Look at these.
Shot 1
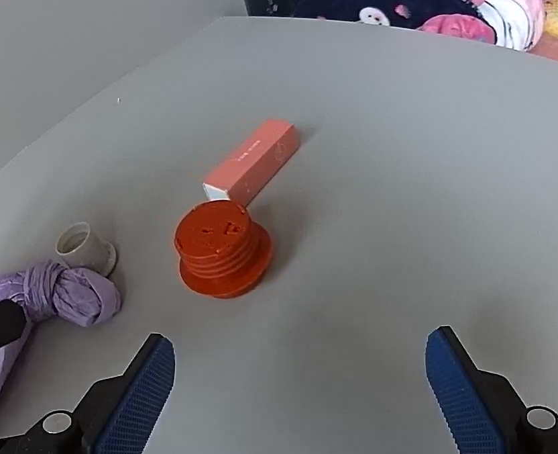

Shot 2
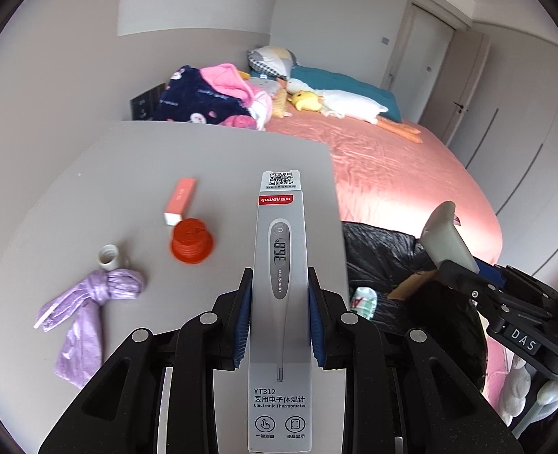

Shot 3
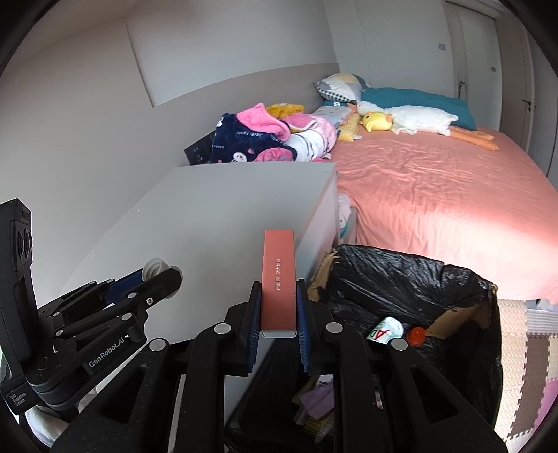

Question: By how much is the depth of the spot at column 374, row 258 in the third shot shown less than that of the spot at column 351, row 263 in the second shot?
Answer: 5.6in

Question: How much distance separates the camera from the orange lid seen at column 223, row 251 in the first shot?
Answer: 6.6in

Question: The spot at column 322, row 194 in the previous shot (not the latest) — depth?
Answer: 12.7in

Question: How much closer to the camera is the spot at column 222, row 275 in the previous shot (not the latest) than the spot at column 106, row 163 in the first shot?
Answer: 3.7in

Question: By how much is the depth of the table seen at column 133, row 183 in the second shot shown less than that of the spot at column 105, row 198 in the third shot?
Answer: 5.7in

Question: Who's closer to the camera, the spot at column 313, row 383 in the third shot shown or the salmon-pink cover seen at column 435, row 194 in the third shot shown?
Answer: The spot at column 313, row 383 in the third shot shown

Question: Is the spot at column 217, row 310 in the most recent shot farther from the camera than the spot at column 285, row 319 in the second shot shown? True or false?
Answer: True

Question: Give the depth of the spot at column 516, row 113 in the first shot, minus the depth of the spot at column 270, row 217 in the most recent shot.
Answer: -3.1in

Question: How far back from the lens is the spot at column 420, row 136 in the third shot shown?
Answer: 41.1in

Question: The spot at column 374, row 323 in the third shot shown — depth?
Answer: 16.4in

